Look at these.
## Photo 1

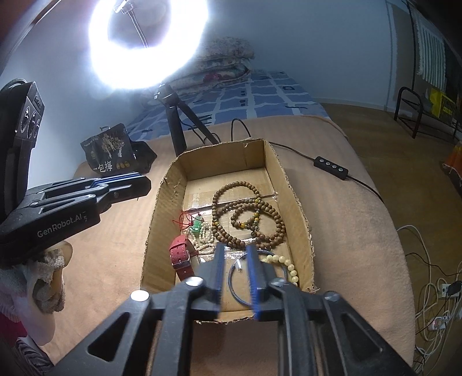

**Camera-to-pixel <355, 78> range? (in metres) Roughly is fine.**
Roughly 1.06m

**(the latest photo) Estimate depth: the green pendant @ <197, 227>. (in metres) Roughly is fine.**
Roughly 0.26m

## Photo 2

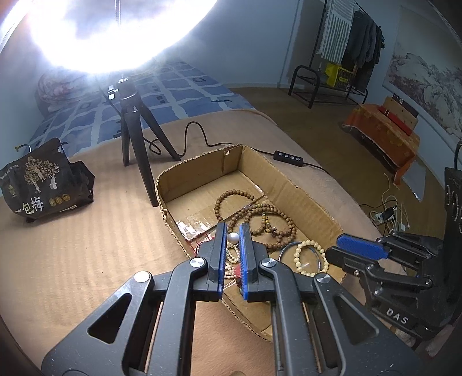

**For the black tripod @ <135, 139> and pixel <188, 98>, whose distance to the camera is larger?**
Pixel <188, 98>

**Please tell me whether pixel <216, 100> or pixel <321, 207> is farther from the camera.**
Pixel <216, 100>

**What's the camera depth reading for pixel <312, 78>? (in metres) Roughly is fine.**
Roughly 1.62m

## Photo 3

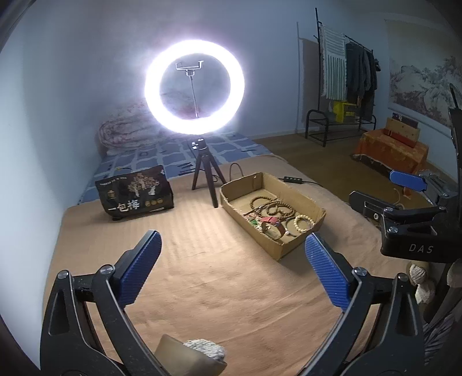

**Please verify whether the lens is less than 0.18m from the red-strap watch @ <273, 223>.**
No

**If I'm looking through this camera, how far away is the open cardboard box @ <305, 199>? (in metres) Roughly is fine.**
Roughly 0.45m

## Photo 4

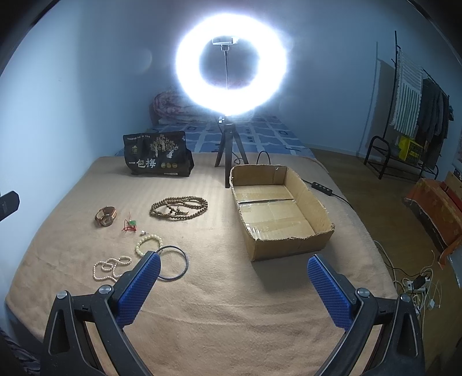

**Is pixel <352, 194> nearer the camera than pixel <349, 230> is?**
No

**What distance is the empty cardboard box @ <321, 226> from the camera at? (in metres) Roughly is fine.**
Roughly 0.34m

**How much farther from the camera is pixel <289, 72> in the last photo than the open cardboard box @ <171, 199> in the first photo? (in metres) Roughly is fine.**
1.05m

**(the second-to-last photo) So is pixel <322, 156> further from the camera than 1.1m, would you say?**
Yes

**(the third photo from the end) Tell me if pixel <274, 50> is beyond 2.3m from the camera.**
No

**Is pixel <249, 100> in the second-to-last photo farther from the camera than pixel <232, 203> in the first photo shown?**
Yes

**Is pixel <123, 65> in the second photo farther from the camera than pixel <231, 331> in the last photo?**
No

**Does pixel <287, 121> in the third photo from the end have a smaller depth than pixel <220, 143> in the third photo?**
No

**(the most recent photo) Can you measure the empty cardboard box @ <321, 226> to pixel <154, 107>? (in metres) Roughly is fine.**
Roughly 1.26m

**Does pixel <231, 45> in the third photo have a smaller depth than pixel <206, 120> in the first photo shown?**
No

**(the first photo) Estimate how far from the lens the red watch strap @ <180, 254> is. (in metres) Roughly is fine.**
Roughly 0.17m

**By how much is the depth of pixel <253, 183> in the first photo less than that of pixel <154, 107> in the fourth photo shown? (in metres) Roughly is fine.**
0.76m

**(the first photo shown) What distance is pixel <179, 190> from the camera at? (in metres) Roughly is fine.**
Roughly 0.31m

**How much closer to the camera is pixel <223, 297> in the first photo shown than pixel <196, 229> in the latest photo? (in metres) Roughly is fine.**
0.18m

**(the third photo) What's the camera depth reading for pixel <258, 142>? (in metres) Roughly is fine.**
Roughly 2.04m

